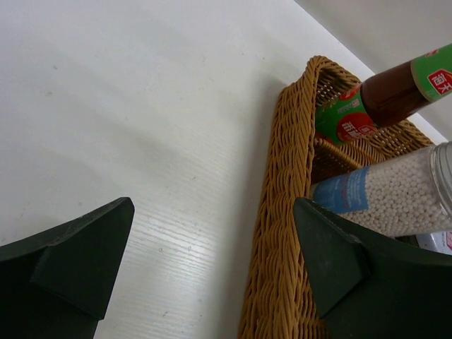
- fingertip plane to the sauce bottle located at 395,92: 128mm
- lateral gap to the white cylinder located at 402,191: 129mm right
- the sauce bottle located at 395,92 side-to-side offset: 160mm right
